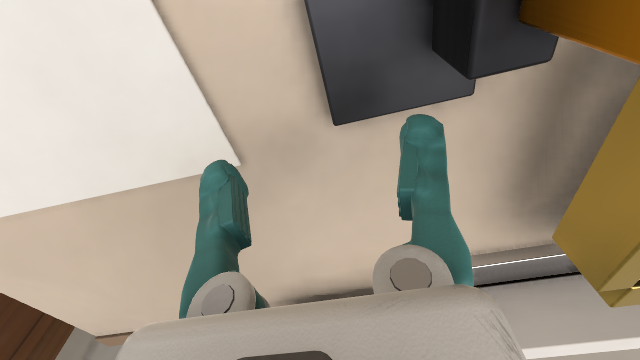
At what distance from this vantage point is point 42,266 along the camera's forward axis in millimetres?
269

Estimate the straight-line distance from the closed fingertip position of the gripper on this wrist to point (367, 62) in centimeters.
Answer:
5.6

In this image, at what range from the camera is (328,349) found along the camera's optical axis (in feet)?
0.14

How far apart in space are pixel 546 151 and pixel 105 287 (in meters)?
0.44

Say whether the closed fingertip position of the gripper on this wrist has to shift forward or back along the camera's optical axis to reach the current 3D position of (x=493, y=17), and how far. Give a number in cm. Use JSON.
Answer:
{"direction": "back", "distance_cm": 3.6}

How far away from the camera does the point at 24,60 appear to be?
0.14m

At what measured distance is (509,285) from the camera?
0.899 feet

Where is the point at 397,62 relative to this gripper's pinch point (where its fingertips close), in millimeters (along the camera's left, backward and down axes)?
(-40, -12, -49)

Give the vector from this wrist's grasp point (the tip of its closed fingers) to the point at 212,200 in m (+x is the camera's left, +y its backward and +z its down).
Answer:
(0.042, 0.017, 0.019)

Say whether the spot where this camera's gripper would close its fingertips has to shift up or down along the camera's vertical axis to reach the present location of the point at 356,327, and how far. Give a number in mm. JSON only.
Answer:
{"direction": "down", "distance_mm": 35}

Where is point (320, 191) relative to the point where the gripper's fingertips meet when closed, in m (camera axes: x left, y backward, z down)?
(-0.002, -0.089, 0.020)

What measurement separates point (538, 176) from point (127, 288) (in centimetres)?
41.9

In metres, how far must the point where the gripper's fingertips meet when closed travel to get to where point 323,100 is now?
0.05

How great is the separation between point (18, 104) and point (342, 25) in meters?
0.19

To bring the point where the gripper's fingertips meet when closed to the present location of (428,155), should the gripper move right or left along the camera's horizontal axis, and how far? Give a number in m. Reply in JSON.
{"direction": "right", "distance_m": 0.039}

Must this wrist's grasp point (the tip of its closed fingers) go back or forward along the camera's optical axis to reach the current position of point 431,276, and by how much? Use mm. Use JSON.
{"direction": "back", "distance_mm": 62}

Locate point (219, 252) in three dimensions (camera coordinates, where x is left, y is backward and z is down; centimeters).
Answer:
(3.3, -8.7, 2.4)

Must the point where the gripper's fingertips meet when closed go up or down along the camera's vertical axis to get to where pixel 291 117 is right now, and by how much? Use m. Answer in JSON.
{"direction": "up", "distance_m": 0.029}

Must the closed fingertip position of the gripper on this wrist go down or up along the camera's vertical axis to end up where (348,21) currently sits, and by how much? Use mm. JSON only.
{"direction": "up", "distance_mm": 62}

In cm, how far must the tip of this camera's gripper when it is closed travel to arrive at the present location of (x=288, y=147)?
6.5
